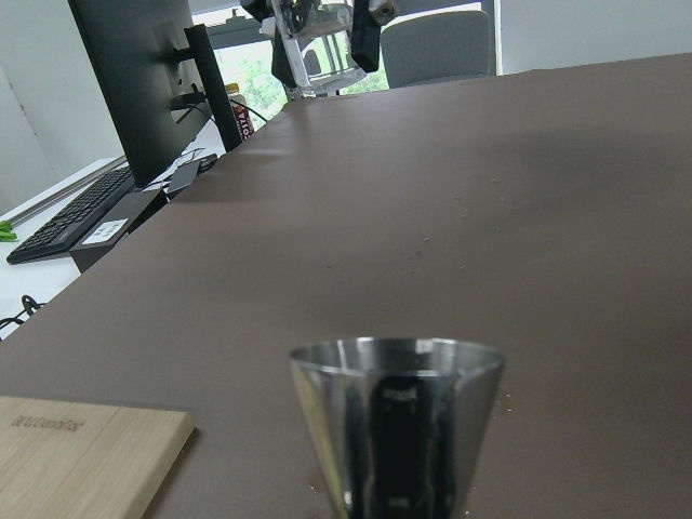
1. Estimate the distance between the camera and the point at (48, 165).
approximately 206.6 centimeters
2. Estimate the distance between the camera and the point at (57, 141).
approximately 209.5 centimeters
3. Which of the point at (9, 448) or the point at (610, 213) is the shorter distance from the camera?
the point at (9, 448)
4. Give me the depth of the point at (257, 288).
approximately 54.9 centimeters
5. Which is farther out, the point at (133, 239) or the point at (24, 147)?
the point at (24, 147)
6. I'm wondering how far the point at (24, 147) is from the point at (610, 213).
approximately 223.3 centimeters
